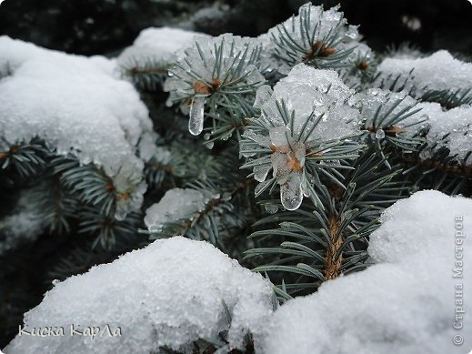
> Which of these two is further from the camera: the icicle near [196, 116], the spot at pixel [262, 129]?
The icicle near [196, 116]
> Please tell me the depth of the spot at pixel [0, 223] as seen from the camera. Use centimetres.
52.2 centimetres
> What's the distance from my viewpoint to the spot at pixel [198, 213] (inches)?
16.7 inches
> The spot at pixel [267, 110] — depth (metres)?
0.341 metres
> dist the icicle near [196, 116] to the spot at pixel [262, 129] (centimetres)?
7.2 centimetres
